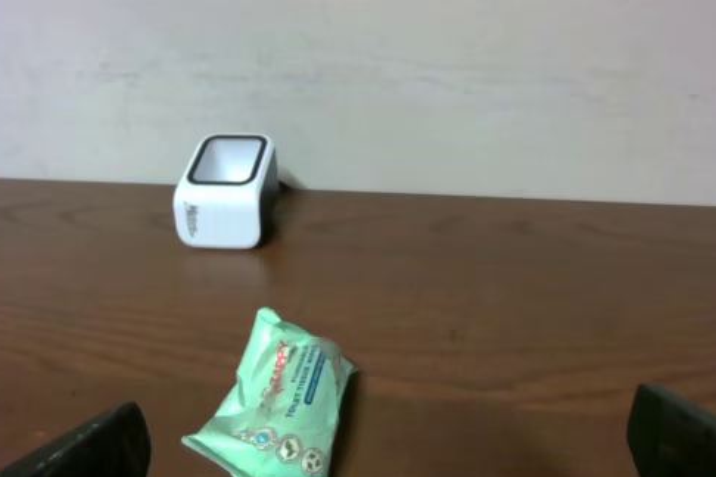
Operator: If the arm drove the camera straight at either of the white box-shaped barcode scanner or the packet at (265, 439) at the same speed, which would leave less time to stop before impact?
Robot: The packet.
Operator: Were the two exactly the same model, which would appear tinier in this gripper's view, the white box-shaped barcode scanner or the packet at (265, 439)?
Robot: The white box-shaped barcode scanner.
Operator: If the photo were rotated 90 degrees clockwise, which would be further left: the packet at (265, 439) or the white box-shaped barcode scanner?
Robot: The packet.
